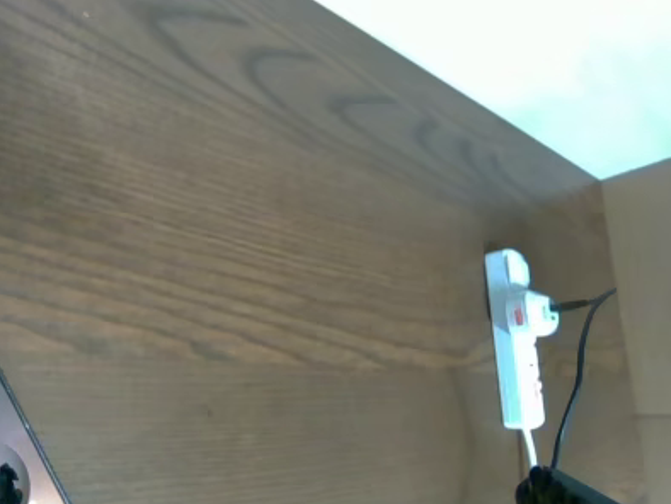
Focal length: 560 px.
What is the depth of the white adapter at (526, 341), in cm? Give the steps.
Real size ≈ 19.9 cm
Endpoints: (516, 253), (537, 425)
Size in the image = √((537 − 516)² + (425 − 253)²) = 173 px
Distance from the camera = focal length × real size ÷ size in the image = 560 × 19.9 ÷ 173 = 64.4 cm
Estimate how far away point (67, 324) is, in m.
0.324
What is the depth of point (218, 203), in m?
0.413
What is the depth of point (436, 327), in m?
0.572
